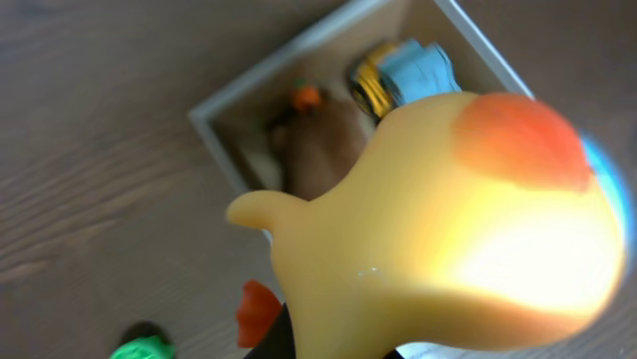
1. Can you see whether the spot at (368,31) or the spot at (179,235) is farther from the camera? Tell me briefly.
The farther one is the spot at (179,235).
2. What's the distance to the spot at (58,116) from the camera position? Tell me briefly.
Approximately 313 millimetres.
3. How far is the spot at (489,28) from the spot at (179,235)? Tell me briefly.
Best guess: 356 millimetres.
